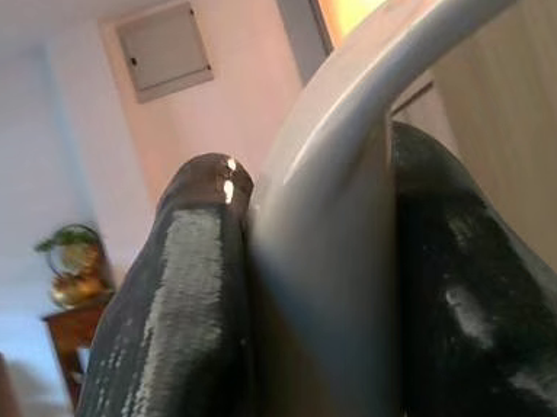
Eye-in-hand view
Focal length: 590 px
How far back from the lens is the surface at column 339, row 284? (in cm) Roughly 6.7 cm
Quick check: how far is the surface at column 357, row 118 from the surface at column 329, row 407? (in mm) Roughly 36 mm
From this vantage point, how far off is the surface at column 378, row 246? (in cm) Roughly 6.8 cm
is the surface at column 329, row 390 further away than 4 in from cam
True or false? False
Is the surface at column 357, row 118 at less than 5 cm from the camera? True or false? False
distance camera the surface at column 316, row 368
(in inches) Roughly 2.8 in
